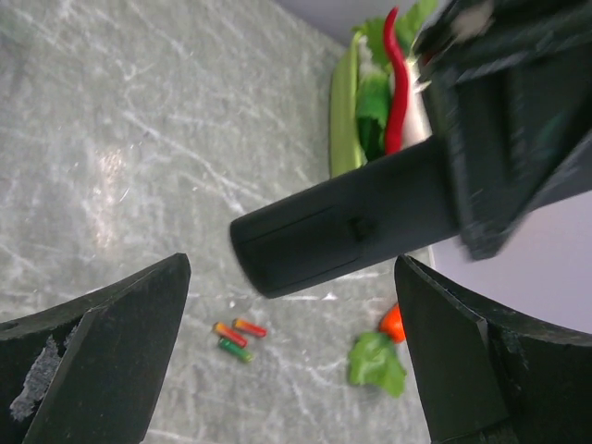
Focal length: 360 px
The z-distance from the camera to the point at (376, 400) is 21.1 inches.
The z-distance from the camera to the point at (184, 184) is 16.7 inches.
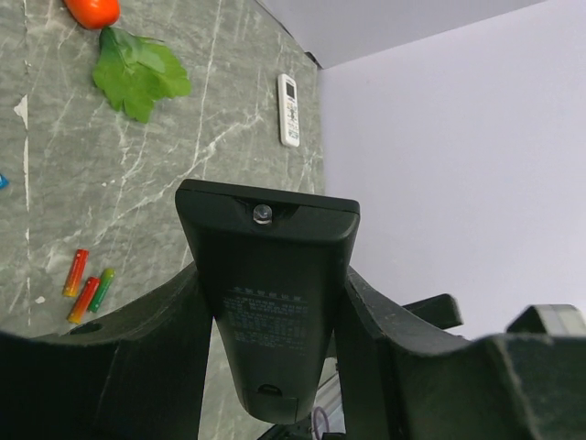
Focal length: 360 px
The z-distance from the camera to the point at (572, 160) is 24.8 inches.
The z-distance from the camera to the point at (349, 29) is 29.1 inches.
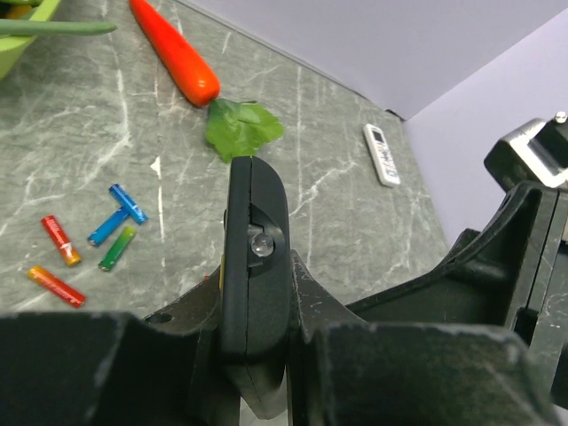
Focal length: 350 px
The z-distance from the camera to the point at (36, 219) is 10.8 inches.
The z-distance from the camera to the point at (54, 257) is 10.7 inches.
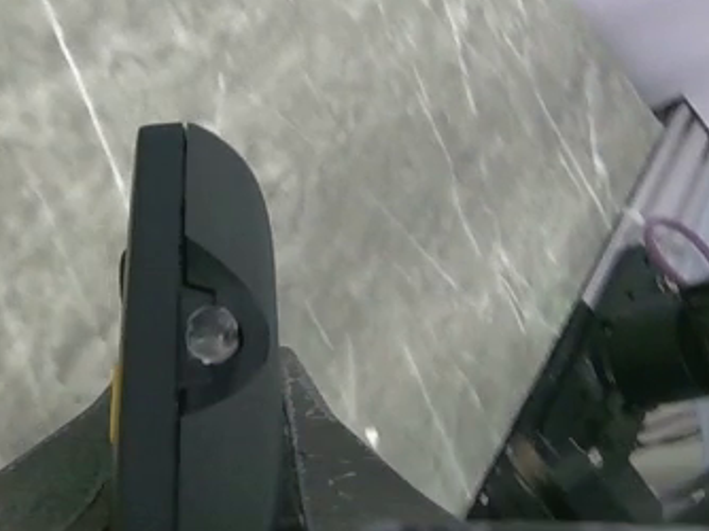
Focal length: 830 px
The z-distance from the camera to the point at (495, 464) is 19.4 inches.
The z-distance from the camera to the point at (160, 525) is 2.6 inches.
